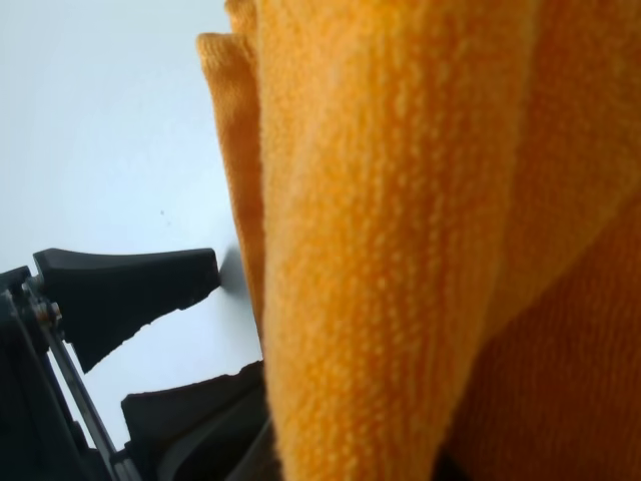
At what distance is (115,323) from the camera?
27.3 cm

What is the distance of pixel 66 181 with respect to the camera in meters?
0.397

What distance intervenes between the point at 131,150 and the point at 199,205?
0.220 ft

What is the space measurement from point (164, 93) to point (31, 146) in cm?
19.5

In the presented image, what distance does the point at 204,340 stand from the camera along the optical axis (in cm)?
30.1

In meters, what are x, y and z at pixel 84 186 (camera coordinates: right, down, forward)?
(-0.146, -0.034, 0.376)

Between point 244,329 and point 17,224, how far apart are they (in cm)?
29.4

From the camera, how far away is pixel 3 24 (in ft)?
1.462

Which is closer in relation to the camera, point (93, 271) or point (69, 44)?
point (93, 271)

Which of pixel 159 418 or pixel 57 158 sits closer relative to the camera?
pixel 159 418

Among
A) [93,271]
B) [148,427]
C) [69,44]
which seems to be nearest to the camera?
[148,427]

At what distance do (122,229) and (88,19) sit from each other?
0.385ft

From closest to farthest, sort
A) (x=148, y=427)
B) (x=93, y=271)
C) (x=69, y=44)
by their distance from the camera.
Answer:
1. (x=148, y=427)
2. (x=93, y=271)
3. (x=69, y=44)

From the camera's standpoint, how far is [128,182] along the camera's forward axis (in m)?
0.332

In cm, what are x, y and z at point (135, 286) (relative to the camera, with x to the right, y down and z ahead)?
(-8.3, 2.0, 27.3)

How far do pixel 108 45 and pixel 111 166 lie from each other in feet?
0.213

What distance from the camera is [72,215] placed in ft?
1.302

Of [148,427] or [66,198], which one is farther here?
[66,198]

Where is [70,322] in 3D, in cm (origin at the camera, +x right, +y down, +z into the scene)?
(-10.8, 3.4, 26.2)

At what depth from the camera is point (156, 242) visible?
0.318 meters

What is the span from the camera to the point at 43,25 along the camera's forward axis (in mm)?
390

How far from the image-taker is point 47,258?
27.3 centimetres

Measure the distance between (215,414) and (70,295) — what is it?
111 mm
